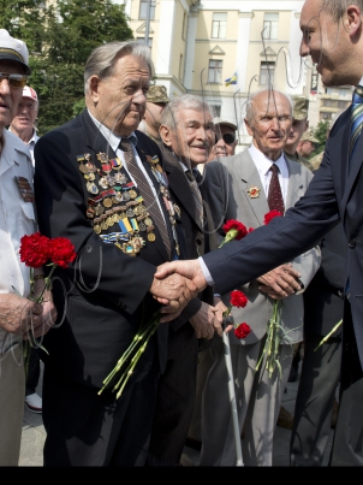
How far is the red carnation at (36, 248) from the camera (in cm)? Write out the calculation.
Edge pixels: (35, 232), (35, 268)
Physical size ≈ 14.6 cm
Size in the image = 268 - 232 = 36 px
Focal length ≈ 660 px
Distance = focal length · physical size / size in the image = 660 · 14.6 / 36 = 267.7 cm
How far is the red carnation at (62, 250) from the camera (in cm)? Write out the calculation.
Edge pixels: (62, 236), (62, 268)
Physical size ≈ 12.6 cm
Size in the image = 268 - 236 = 32 px
Distance = focal length · physical size / size in the image = 660 · 12.6 / 32 = 259.9 cm
